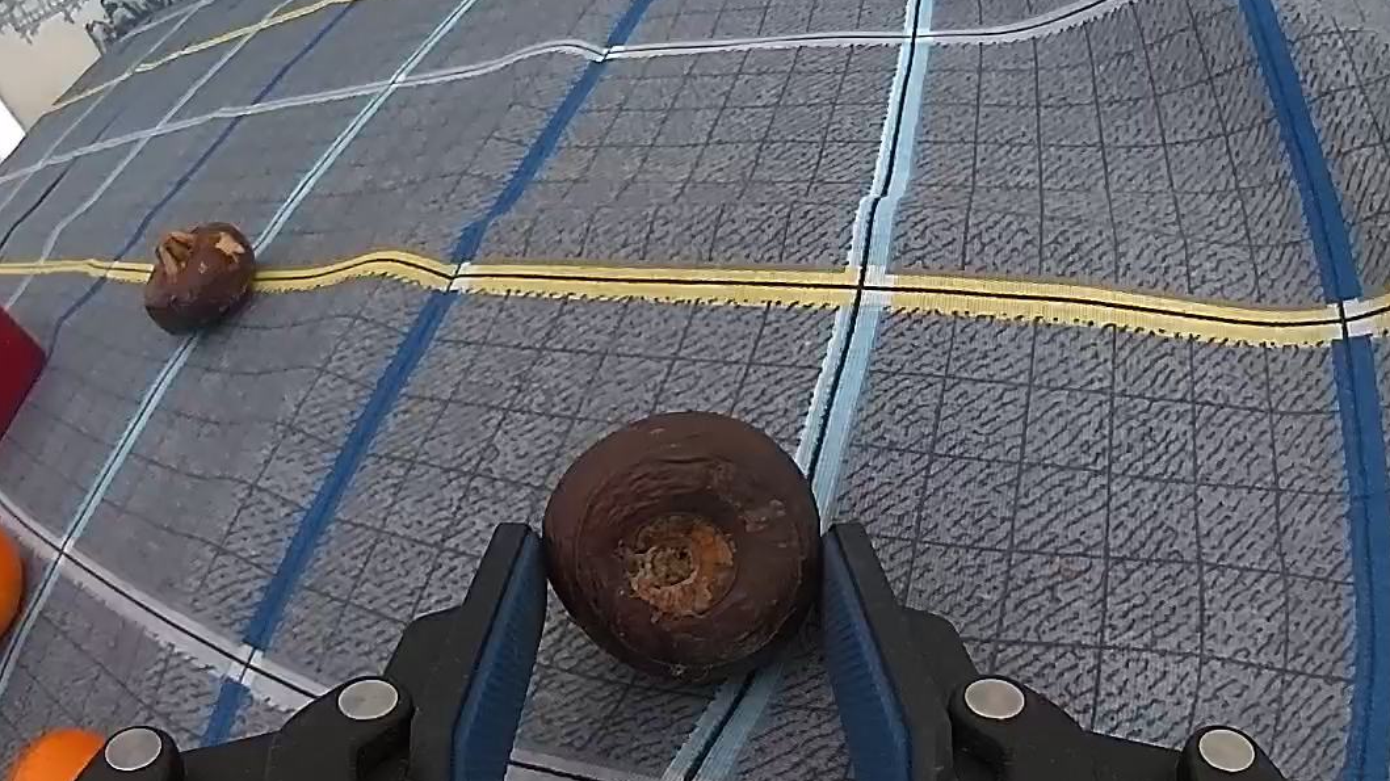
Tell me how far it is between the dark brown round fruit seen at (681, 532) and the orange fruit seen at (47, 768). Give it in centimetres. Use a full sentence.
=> The distance separating the dark brown round fruit seen at (681, 532) and the orange fruit seen at (47, 768) is roughly 13.2 centimetres.
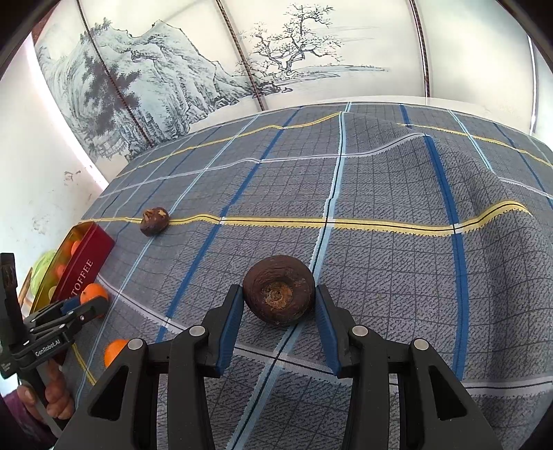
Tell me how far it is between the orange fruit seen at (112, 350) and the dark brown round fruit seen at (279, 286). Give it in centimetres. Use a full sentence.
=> The distance separating the orange fruit seen at (112, 350) and the dark brown round fruit seen at (279, 286) is roughly 13.6 centimetres.
